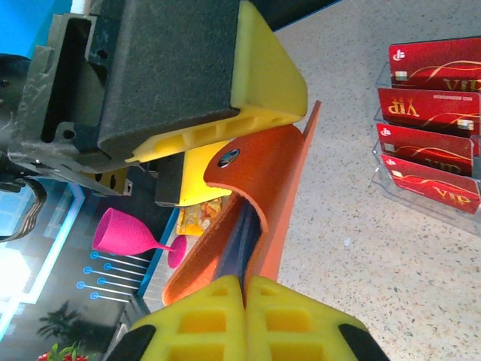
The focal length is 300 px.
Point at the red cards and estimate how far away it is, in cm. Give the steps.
Position in the image: (432, 64)
Opposite edges: (434, 41), (434, 89)
Size in pixels = 89 - 41 = 48 px
Real size ≈ 3.7 cm
Distance = focal length · real size / size in pixels = 300 · 3.7 / 48 = 23.1 cm
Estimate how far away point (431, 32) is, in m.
0.36
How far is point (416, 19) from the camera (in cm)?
38.6
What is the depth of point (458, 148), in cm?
22.6
